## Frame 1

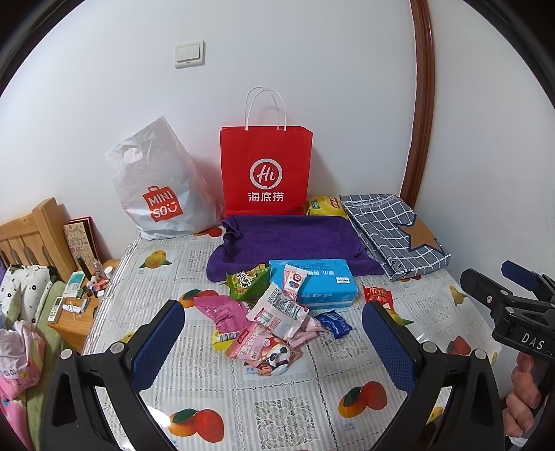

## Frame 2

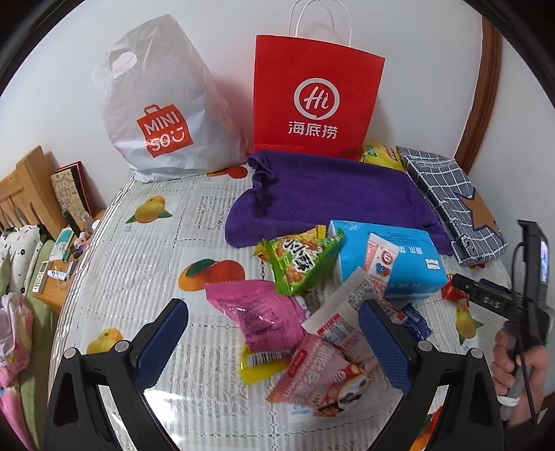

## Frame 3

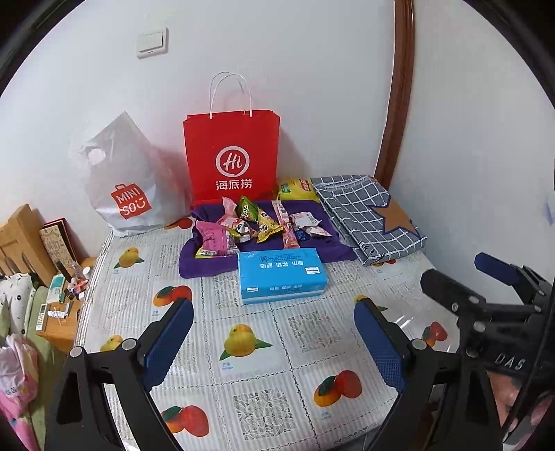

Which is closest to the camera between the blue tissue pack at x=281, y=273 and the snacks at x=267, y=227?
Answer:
blue tissue pack
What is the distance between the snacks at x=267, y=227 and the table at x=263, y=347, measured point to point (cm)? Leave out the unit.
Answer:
26.7
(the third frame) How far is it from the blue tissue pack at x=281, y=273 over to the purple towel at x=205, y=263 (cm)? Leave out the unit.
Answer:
15.6
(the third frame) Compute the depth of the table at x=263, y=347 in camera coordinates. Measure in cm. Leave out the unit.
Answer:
31.8
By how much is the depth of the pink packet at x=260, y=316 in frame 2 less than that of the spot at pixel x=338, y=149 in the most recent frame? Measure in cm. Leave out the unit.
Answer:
51.1
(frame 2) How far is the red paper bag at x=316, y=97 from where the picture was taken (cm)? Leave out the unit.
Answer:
31.4
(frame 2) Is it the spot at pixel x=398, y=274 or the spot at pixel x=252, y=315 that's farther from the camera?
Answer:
spot at pixel x=398, y=274
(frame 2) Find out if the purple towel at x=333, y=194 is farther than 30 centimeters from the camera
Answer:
Yes
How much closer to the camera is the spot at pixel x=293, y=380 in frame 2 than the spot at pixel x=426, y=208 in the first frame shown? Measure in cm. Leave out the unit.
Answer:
52.0
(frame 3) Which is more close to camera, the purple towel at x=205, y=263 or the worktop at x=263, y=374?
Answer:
worktop
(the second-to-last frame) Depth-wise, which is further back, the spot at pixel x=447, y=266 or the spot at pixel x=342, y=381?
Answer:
spot at pixel x=447, y=266
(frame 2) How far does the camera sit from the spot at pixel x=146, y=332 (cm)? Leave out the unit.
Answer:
7.3
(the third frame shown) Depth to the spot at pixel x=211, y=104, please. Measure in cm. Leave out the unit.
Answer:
47.9
